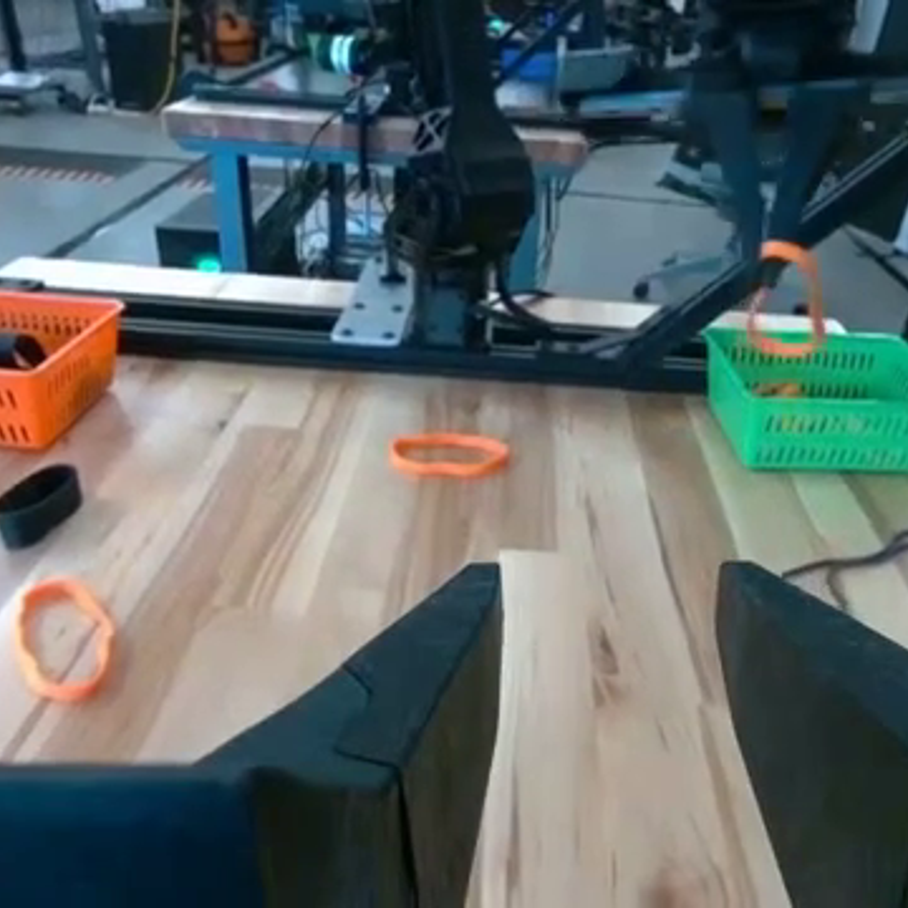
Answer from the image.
Prompt: In order to align with the green basket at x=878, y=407, should the arm translate left or right?
Response: Right.

Prompt: Is the green basket beyond where the jaws end up after a 30 centimetres advance along their pointing direction?
Response: Yes.

